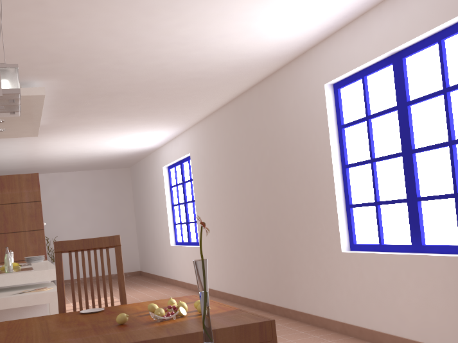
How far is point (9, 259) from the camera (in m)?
5.14
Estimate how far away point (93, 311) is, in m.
2.50
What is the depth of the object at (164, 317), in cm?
209.4
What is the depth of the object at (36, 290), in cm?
481.0
